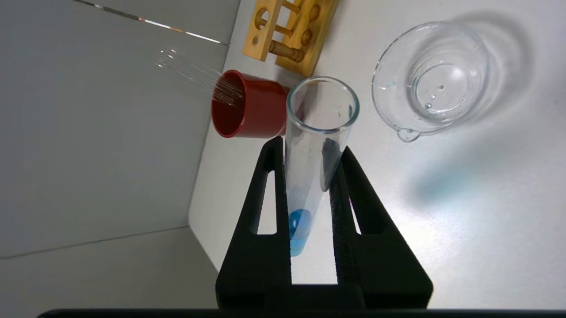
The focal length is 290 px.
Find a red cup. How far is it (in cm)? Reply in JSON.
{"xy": [252, 118], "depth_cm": 33.2}
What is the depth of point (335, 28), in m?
0.34
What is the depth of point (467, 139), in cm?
23.7
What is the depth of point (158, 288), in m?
0.72
